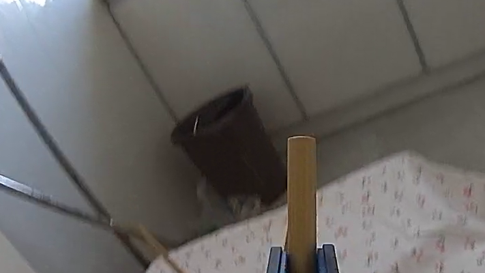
(1) Quick check: width of the dark waste bin, in millimeters? Format: JSON
Solution: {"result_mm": 219}
(2) What's the z-distance of the dark waste bin from the camera, in millimeters? Format: JSON
Solution: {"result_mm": 1079}
